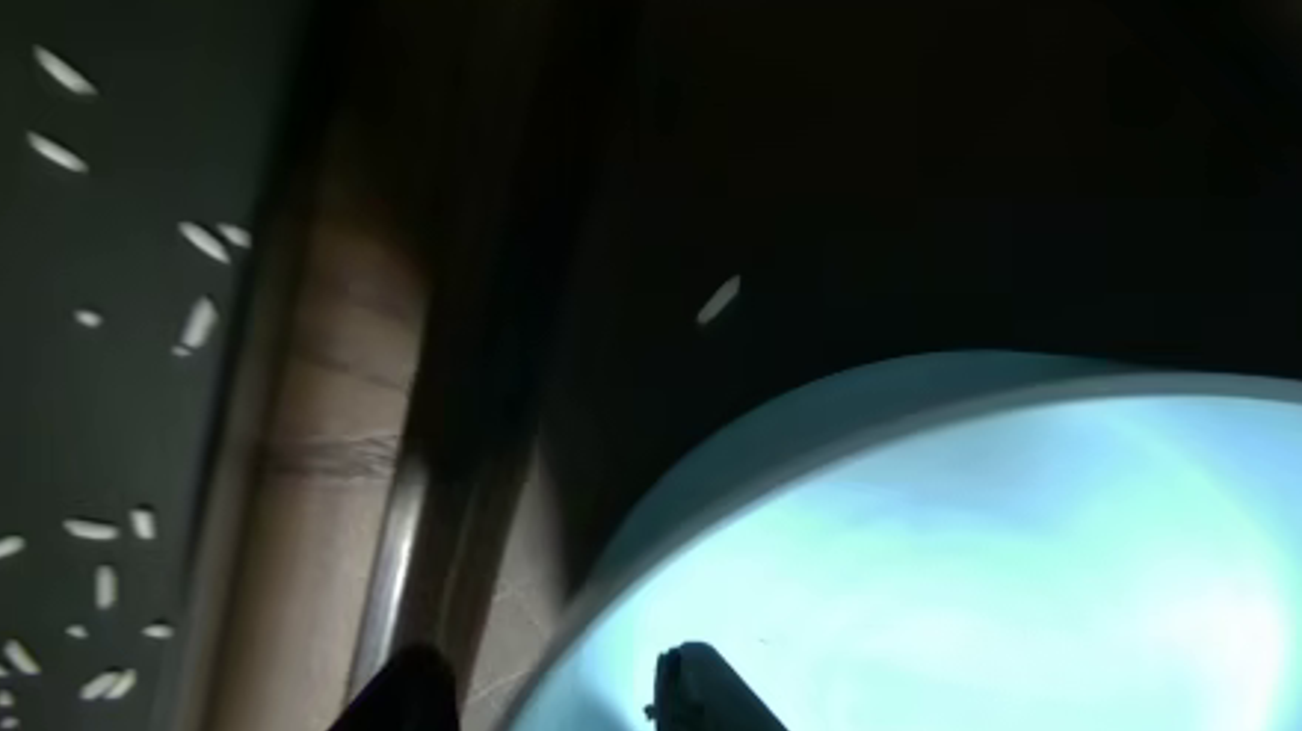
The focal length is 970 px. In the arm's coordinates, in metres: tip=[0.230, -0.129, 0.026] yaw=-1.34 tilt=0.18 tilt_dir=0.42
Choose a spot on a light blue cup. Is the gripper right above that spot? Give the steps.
Light blue cup: pixel (1081, 587)
Going straight down, the gripper lands at: (548, 529)
Offset right in the picture ≈ 0.074 m
Offset up in the picture ≈ -0.008 m
Picture right, in the arm's axes = (cos(yaw), sin(yaw)) = (cos(-1.34), sin(-1.34)) = (0.229, -0.973)
Picture up, in the arm's axes = (-sin(yaw), cos(yaw)) = (0.973, 0.229)
Move = offset right × picture right + offset up × picture up = 0.074 × (0.229, -0.973) + (-0.008) × (0.973, 0.229) = (0.009, -0.074) m
Target = tip + move = (0.230, -0.129) + (0.009, -0.074) = (0.239, -0.203) m
Distance to move = √(0.009² + (-0.074)²) = 0.075 m
Lined up (within 0.02 m)? 0.075 ≥ 0.02, so no
